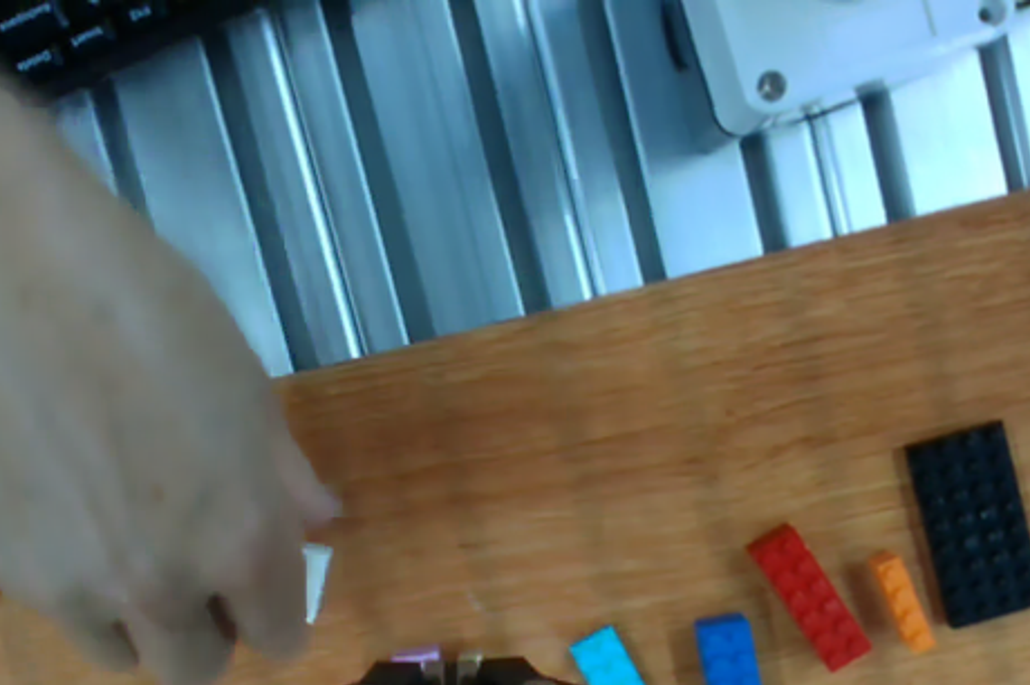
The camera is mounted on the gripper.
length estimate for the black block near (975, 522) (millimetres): 63
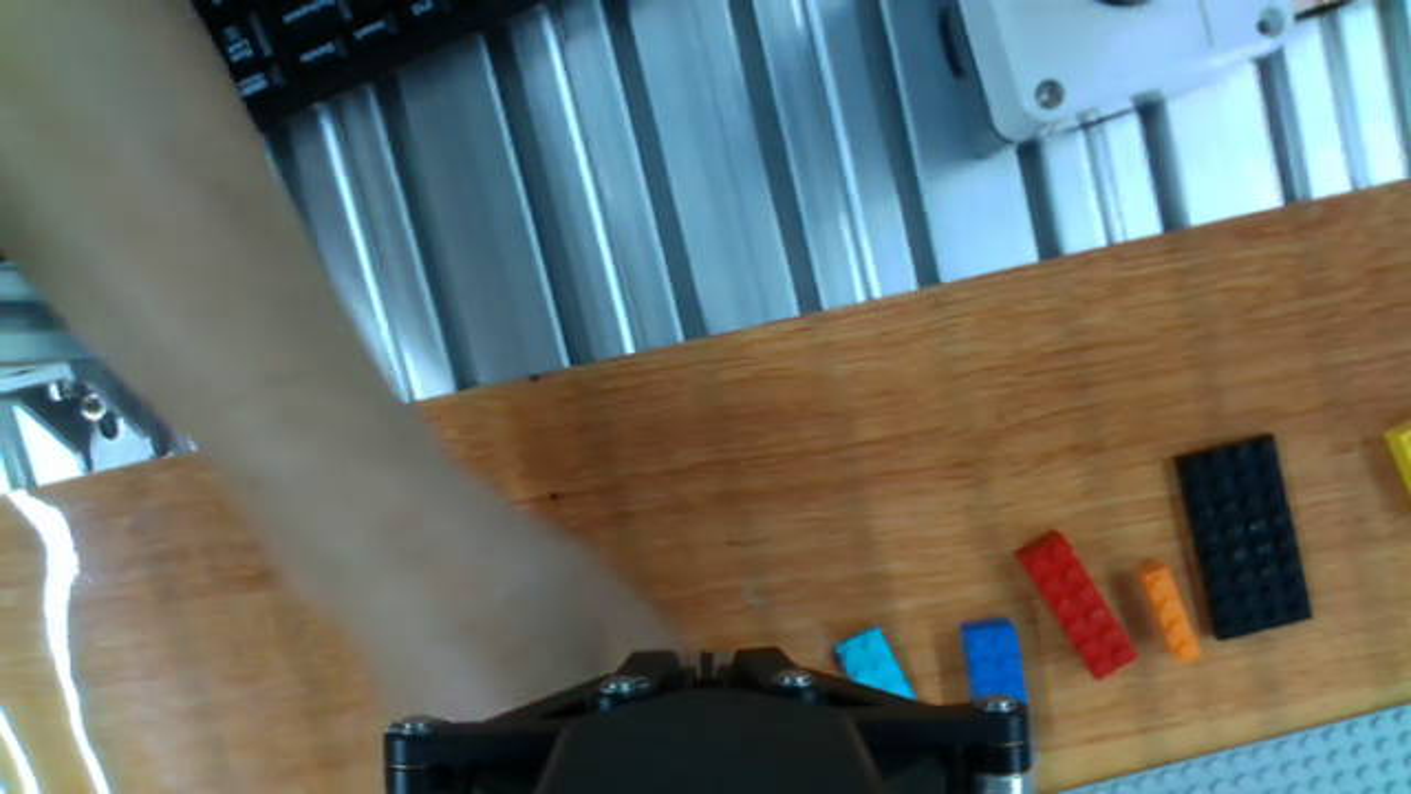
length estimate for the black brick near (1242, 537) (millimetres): 63
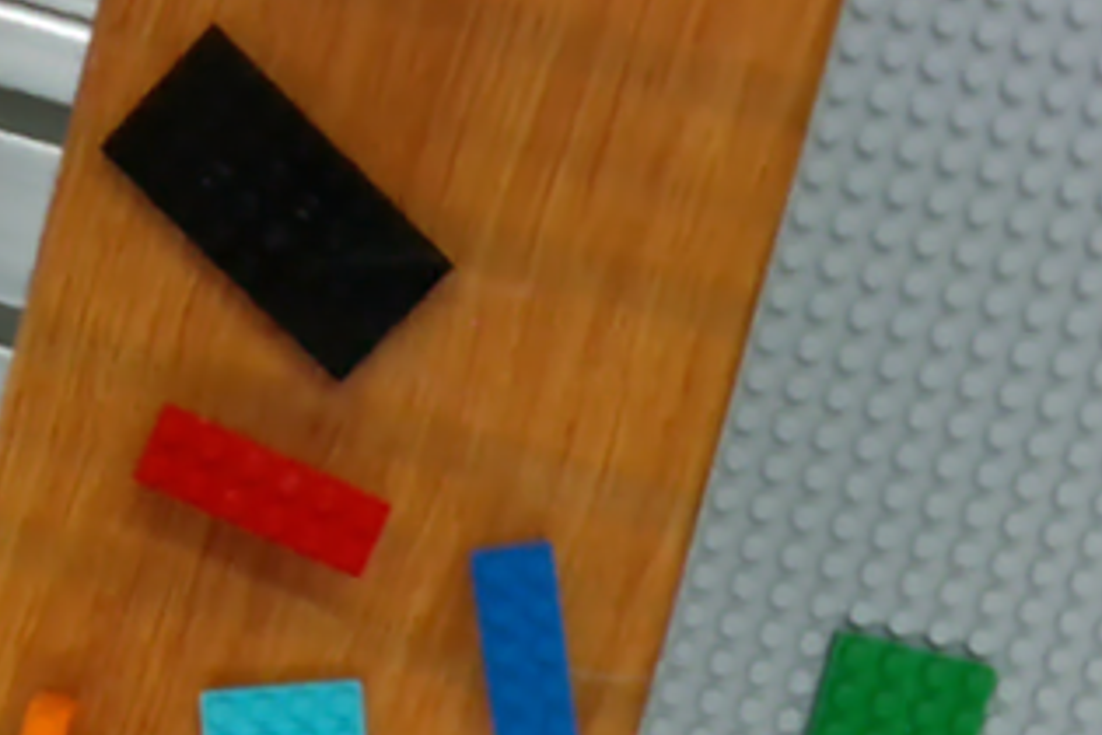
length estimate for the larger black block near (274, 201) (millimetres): 62
